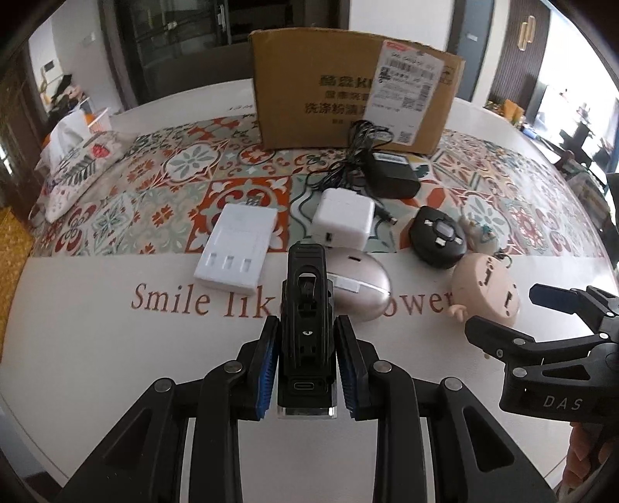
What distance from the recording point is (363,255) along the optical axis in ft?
0.52

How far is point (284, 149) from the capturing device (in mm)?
275

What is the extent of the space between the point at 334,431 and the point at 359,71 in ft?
1.04

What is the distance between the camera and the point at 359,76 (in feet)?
0.62

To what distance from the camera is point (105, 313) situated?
0.16 m

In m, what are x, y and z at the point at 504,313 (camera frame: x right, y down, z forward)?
(0.140, 0.036, 0.123)

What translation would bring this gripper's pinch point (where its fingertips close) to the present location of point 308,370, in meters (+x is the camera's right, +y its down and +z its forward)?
(0.001, 0.007, -0.045)

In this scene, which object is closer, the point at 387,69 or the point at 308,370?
the point at 308,370

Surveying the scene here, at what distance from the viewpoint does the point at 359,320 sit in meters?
0.15

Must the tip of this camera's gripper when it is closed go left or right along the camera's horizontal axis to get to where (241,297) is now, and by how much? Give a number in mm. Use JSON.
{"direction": "left", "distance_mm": 49}

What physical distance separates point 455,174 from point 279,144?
235mm

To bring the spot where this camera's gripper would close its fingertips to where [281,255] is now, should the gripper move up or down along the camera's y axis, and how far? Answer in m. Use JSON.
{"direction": "up", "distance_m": 0.041}

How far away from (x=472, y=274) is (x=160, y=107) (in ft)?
2.39

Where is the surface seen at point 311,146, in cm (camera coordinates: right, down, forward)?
(0.6, -14.4, 26.9)

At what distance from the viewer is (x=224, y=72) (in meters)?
0.51

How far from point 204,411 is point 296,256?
0.07 m

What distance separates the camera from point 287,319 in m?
0.09

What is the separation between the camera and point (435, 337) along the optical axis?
15.4cm

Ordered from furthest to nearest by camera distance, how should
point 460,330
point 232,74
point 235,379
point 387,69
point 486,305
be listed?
point 232,74
point 387,69
point 460,330
point 486,305
point 235,379

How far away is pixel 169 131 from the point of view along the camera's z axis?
0.34 m

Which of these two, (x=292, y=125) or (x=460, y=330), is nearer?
(x=460, y=330)

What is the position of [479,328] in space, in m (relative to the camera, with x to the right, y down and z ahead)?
(0.104, 0.039, 0.111)

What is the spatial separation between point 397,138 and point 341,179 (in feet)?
0.38

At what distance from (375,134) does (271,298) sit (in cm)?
22.7

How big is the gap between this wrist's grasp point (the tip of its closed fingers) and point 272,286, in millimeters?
56

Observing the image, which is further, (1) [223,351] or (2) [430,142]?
(2) [430,142]

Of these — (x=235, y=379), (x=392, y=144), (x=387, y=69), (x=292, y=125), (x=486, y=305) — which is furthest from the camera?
(x=392, y=144)
